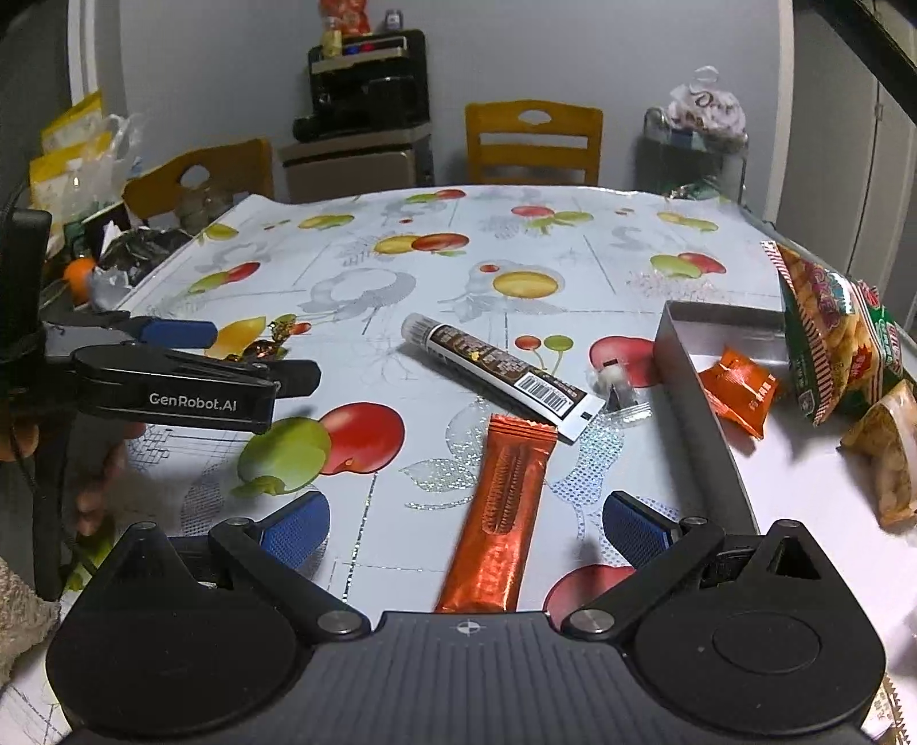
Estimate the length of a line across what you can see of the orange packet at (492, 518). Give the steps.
Physical size ≈ 2.7 cm
Edge pixels: (467, 512), (533, 529)
Apparent size = sqrt((533 - 467)^2 + (529 - 512)^2) = 68 px
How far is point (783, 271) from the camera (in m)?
0.192
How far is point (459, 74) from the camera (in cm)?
114.0
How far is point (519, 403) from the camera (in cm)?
22.4
